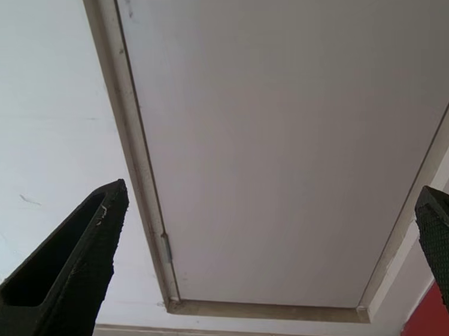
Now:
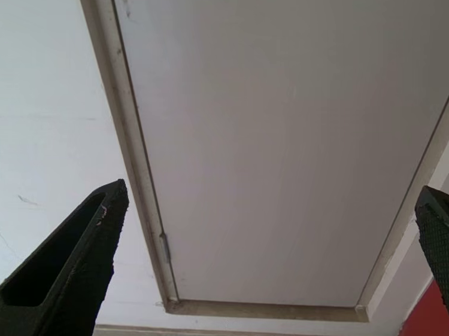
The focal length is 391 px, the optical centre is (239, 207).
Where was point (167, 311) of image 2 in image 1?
[169, 311]
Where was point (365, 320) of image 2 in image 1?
[366, 321]
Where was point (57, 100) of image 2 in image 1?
[59, 100]
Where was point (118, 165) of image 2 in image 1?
[119, 166]
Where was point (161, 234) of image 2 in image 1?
[163, 234]
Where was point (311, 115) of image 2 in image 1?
[312, 115]
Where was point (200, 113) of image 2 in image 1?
[202, 114]
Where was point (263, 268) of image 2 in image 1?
[264, 269]
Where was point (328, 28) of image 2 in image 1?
[330, 29]
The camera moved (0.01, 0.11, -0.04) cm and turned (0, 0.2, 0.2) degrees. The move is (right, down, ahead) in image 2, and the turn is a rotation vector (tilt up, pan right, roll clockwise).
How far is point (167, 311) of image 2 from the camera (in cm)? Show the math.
In image 1: (169, 311)
Lens distortion: small
Without the rotation = (169, 311) rotated by (0, -0.2, -0.2) degrees = (168, 311)
Disparity in x = 168 − 167 = 1 px, too small to triangulate
Depth by eye ≈ 108.2 cm
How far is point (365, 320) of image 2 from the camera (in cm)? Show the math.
In image 1: (366, 321)
Lens distortion: small
Without the rotation = (366, 321) rotated by (0, -0.2, -0.2) degrees = (365, 320)
Disparity in x = 365 − 365 = 0 px, too small to triangulate
Depth by eye ≈ 107.4 cm
